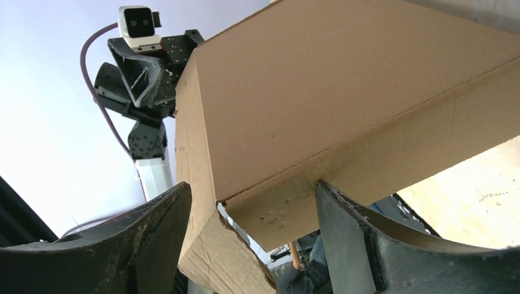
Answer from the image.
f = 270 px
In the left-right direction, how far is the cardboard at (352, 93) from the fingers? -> Something like 6 centimeters to the right.
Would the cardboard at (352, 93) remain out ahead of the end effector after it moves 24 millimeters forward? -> Yes.
